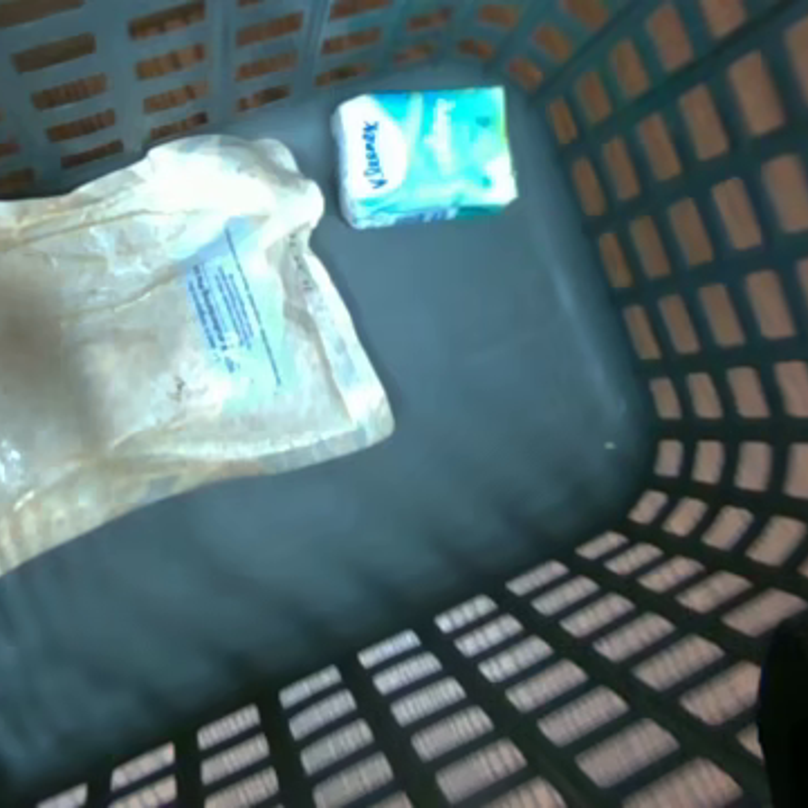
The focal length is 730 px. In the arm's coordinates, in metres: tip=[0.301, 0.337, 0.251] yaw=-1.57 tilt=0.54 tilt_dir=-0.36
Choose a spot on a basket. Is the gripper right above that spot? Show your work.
Basket: at (705, 355)
Spot straight below the gripper: (222, 505)
Error right in the image ≈ 0.191 m
Error up in the image ≈ 0.064 m
Image right, in the arm's axes = (cos(yaw), sin(yaw)) = (cos(-1.57), sin(-1.57)) = (0.001, -1.000)
Image up, in the arm's axes = (-sin(yaw), cos(yaw)) = (1.000, 0.001)
Move = error right · image right + error up · image up = 0.191 · (0.001, -1.000) + 0.064 · (1.000, 0.001) = (0.064, -0.191) m
New position = tip + move = (0.301, 0.337) + (0.064, -0.191) = (0.365, 0.146) m
Distance to move = √(0.064² + (-0.191)²) = 0.201 m
Lined up (within 0.02 m)? 0.201 ≥ 0.02, so no
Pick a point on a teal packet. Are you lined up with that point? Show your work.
Teal packet: at (423, 142)
Spot straight below the gripper: (222, 505)
Error right in the image ≈ 0.080 m
Error up in the image ≈ 0.155 m
Image right, in the arm's axes = (cos(yaw), sin(yaw)) = (cos(-1.57), sin(-1.57)) = (0.001, -1.000)
Image up, in the arm's axes = (-sin(yaw), cos(yaw)) = (1.000, 0.001)
Move = error right · image right + error up · image up = 0.080 · (0.001, -1.000) + 0.155 · (1.000, 0.001) = (0.155, -0.080) m
New position = tip + move = (0.301, 0.337) + (0.155, -0.080) = (0.456, 0.257) m
Distance to move = √(0.155² + (-0.080)²) = 0.174 m
Lined up (within 0.02 m)? 0.174 ≥ 0.02, so no
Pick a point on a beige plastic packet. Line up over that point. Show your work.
Beige plastic packet: at (12, 366)
Spot straight below the gripper: (222, 505)
Error right in the image ≈ -0.082 m
Error up in the image ≈ 0.055 m
Image right, in the arm's axes = (cos(yaw), sin(yaw)) = (cos(-1.57), sin(-1.57)) = (0.001, -1.000)
Image up, in the arm's axes = (-sin(yaw), cos(yaw)) = (1.000, 0.001)
Move = error right · image right + error up · image up = -0.082 · (0.001, -1.000) + 0.055 · (1.000, 0.001) = (0.055, 0.082) m
New position = tip + move = (0.301, 0.337) + (0.055, 0.082) = (0.356, 0.419) m
Distance to move = √(0.055² + 0.082²) = 0.099 m
Already lined up (within 0.02 m)? 0.099 ≥ 0.02, so no
